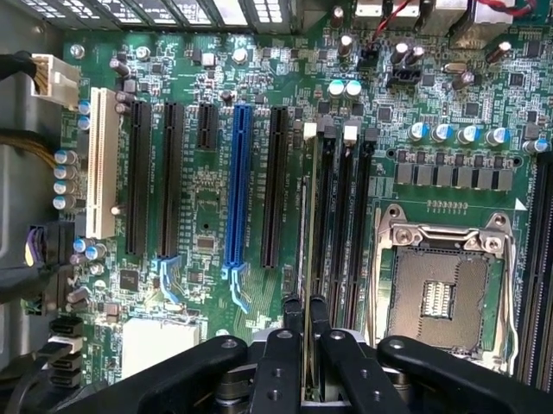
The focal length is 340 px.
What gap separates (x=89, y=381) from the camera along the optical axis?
0.220 meters

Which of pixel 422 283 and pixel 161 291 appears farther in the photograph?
pixel 161 291

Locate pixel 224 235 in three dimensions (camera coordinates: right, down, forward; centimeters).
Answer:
(-3.1, 1.5, 20.3)

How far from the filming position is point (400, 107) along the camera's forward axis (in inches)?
7.34

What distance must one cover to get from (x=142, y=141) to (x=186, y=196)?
4.0cm

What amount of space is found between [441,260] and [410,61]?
109 millimetres

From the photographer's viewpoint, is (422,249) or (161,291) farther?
(161,291)

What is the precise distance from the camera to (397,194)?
189mm

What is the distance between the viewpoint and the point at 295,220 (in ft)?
0.644

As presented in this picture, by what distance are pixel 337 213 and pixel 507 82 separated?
11.5 cm

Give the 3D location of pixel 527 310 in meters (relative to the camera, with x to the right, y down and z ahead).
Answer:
(0.136, 0.054, 0.181)

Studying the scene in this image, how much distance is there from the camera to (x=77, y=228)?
20.9 centimetres

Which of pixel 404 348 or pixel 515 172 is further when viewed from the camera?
pixel 515 172

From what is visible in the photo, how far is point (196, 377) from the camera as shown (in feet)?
0.290

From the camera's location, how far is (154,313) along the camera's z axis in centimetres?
21.1

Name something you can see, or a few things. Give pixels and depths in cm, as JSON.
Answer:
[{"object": "ram", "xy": [311, 216], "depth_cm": 19.2}, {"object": "single open processor socket", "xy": [440, 285], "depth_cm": 18.8}]

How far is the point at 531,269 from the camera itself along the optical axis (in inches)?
7.07

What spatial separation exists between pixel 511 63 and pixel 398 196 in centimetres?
9.2
